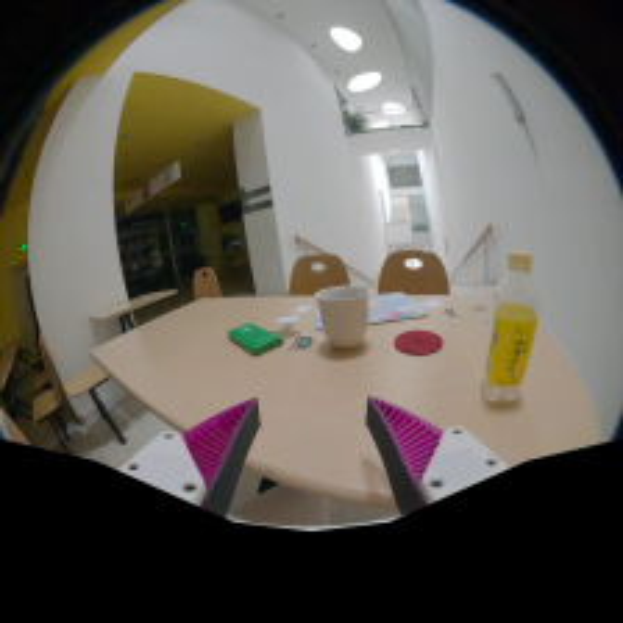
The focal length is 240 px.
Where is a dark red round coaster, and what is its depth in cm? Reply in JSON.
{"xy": [413, 343], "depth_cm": 38.7}
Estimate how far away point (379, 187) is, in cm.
498.3
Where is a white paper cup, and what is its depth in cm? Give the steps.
Location: (346, 307)
Edge pixels: (324, 317), (365, 317)
Size in the image = 365 - 324 = 41 px
Actual size ~ 6.6 cm
Depth = focal length * actual size / size in the image = 240 * 6.6 / 41 = 38.6 cm
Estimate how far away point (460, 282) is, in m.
4.313
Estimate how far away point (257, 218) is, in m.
3.614
